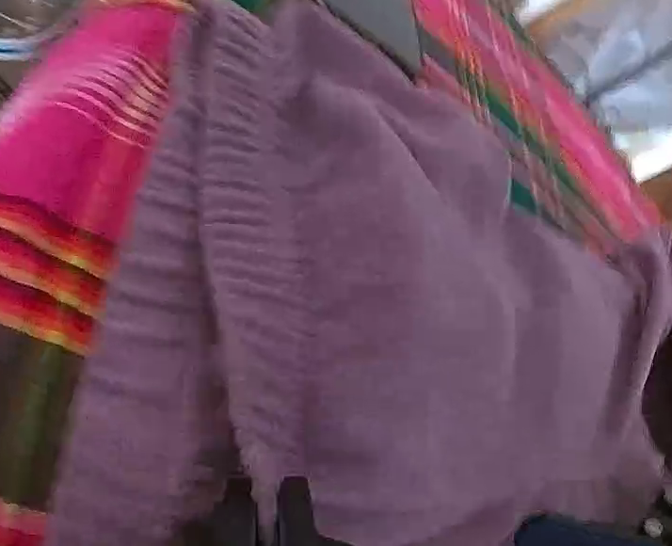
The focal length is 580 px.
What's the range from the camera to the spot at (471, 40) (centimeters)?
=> Close to 40.4 cm.
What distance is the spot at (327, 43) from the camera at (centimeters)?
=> Estimated at 22.0 cm.
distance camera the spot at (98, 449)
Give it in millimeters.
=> 110 mm from the camera.
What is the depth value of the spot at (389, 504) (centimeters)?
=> Approximately 14.5 cm.
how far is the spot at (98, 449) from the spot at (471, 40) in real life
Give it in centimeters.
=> About 39.4 cm apart.
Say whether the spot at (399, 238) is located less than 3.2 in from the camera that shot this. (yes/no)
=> no
